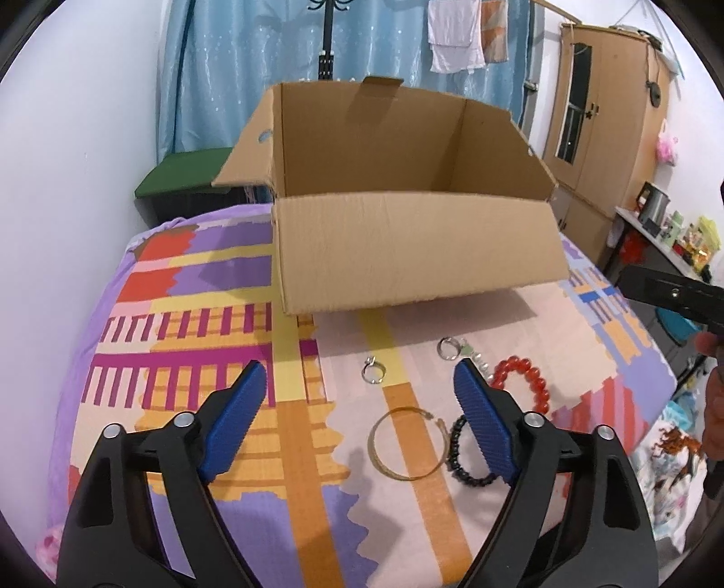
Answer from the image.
As far as I can tell, the point at <138, 224> is 86.0 cm from the camera.
The point at <264, 436> lies at roughly 18.7 cm from the camera.
The camera sees the point at <560, 167> at a depth of 132.9 cm.
